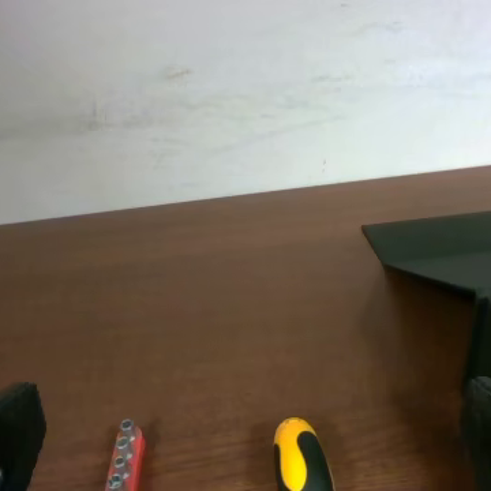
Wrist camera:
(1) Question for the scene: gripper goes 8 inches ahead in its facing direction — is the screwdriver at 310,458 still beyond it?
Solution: No.
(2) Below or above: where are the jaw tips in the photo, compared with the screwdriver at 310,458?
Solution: Above.
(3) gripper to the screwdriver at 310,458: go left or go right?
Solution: Right.
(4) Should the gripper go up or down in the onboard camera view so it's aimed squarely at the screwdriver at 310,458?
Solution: Down.
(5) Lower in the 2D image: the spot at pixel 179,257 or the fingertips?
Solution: The fingertips.
